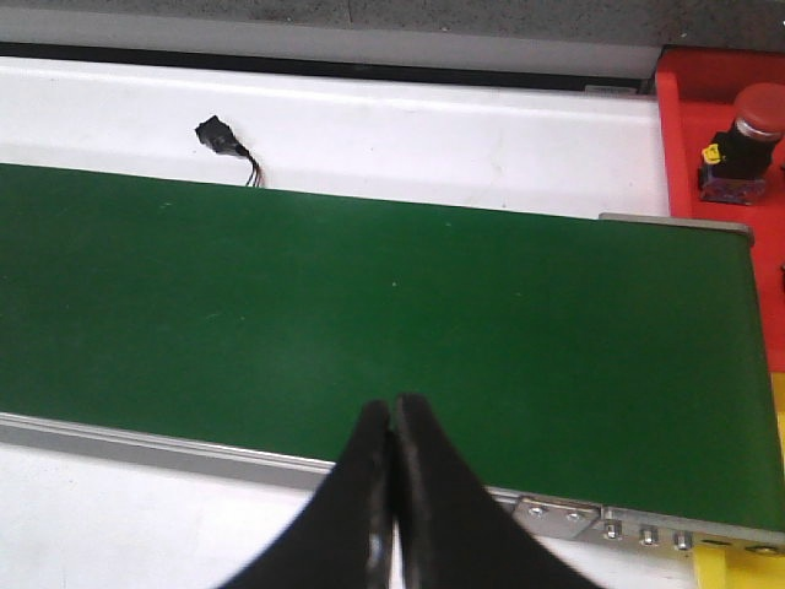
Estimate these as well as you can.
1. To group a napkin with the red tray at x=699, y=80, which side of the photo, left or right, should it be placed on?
right
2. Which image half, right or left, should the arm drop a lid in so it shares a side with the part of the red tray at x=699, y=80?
right
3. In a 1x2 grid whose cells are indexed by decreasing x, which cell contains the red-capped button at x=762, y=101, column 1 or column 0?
column 0
